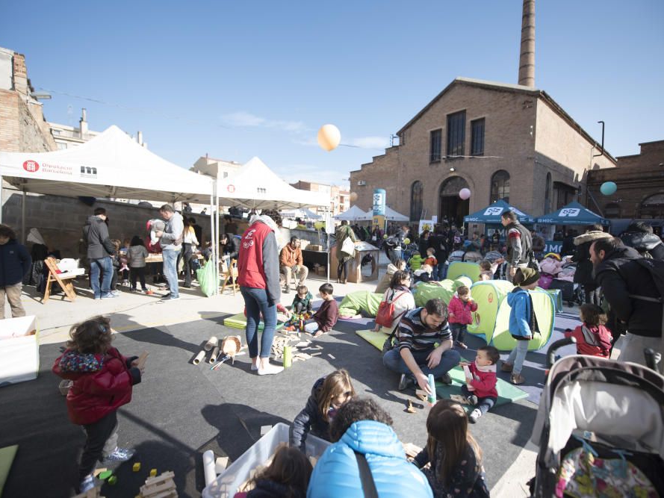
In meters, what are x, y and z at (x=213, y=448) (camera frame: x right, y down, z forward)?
(-0.94, 1.58, 2.55)

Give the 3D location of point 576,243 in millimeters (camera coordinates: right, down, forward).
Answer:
(2768, -58, 3616)

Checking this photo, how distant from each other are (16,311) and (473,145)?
23.7m

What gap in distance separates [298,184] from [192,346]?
61.0 meters

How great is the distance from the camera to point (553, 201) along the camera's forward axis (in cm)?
2165

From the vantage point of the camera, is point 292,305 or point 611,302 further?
point 292,305

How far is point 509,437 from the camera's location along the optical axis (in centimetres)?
277

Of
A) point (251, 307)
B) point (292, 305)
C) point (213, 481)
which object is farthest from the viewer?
point (292, 305)

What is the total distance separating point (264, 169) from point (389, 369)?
7.73 meters

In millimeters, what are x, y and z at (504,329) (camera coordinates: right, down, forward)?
(2588, 1211, 4804)

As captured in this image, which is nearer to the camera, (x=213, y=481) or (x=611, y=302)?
(x=213, y=481)

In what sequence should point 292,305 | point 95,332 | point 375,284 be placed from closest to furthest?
point 95,332, point 292,305, point 375,284

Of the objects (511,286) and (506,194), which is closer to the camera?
(511,286)

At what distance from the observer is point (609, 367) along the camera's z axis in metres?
1.80

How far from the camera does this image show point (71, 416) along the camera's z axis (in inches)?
86.2

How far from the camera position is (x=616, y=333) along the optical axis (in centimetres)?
301

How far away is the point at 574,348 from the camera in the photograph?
4.87m

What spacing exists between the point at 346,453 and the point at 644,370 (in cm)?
170

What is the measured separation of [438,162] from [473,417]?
23024mm

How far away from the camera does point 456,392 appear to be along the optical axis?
11.5 ft

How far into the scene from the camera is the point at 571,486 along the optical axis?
167cm

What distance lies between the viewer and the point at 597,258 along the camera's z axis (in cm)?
317

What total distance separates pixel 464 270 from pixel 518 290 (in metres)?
4.39
